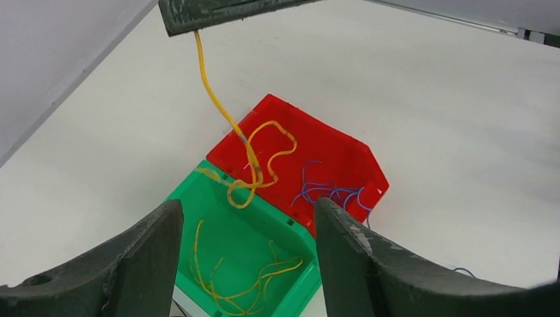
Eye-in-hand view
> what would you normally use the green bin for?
it's normally used for holding and sorting small items.
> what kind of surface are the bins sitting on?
they're on a plain, smooth white surface that looks like a tabletop.
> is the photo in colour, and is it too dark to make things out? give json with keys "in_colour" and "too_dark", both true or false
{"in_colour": true, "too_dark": false}
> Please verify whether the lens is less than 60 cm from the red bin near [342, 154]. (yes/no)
yes
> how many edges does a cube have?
twelve edges
